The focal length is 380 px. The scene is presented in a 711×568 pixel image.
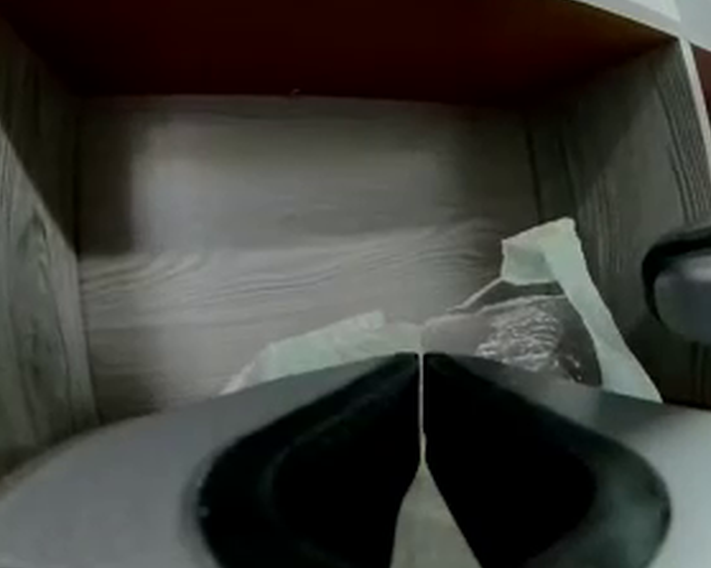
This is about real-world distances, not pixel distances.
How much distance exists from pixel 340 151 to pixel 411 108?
58 mm

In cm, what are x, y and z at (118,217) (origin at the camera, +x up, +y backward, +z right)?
(2.8, -19.0, -12.5)

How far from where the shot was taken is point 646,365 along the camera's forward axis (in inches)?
7.94

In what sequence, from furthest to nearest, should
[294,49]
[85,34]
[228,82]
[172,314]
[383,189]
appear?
[383,189], [172,314], [228,82], [294,49], [85,34]

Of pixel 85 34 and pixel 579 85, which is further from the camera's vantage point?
pixel 579 85

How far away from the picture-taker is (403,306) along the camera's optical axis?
0.791ft

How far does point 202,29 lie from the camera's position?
122 millimetres

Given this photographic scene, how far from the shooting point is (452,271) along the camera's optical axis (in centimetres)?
24.8

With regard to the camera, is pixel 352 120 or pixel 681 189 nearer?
pixel 681 189

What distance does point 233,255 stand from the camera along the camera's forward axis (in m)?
0.21

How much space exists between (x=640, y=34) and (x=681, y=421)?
0.585 feet

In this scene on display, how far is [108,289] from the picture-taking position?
0.19 m

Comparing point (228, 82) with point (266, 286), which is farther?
point (266, 286)

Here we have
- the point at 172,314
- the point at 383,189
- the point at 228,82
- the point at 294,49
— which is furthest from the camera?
the point at 383,189

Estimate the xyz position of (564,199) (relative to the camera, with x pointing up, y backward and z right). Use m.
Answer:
(0.053, -0.240, 0.146)

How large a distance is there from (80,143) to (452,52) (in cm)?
20.0

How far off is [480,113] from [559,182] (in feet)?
0.25

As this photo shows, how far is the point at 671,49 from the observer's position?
5.21 inches

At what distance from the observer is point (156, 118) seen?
18.7cm

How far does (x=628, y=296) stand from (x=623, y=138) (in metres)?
0.10

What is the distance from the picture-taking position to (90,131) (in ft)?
0.58

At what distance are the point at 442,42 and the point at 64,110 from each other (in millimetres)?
188

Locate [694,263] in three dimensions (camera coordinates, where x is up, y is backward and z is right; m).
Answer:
(0.000, -0.089, 0.098)
